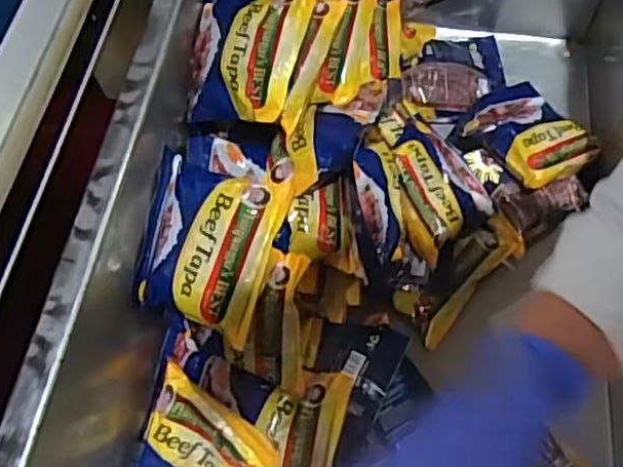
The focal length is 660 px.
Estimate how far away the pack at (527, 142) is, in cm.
79.2
